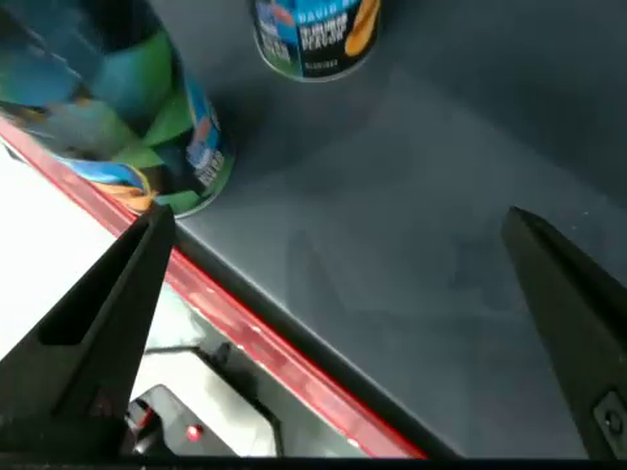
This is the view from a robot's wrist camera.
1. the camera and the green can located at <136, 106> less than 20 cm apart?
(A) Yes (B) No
(A) Yes
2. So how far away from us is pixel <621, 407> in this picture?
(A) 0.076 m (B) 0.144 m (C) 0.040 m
(A) 0.076 m
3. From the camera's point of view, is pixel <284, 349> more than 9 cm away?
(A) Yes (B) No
(A) Yes
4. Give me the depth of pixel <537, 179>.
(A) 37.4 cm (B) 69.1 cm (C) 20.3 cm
(C) 20.3 cm
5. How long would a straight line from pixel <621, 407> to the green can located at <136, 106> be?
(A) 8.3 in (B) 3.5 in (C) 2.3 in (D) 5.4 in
(D) 5.4 in
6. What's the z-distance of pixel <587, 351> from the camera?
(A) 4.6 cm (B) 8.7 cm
(B) 8.7 cm
